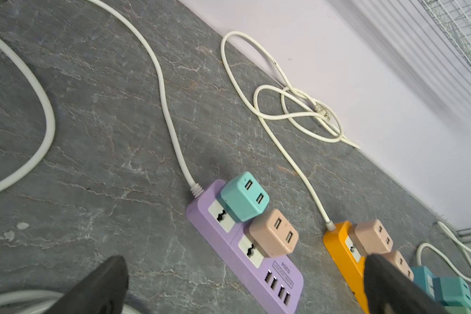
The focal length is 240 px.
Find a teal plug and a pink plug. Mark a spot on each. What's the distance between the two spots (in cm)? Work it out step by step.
Teal plug: at (245, 196), depth ≈ 24.6 cm
Pink plug: at (274, 233), depth ≈ 24.5 cm
Offset in the image plane ≈ 4.6 cm
Depth offset = 24.6 - 24.5 = 0.1 cm
Distance = √(offset in the image plane² + depth offset²) = √(4.6² + 0.1²) = 4.6 cm
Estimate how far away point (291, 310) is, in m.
0.27
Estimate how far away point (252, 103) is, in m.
0.44
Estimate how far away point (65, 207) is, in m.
0.22
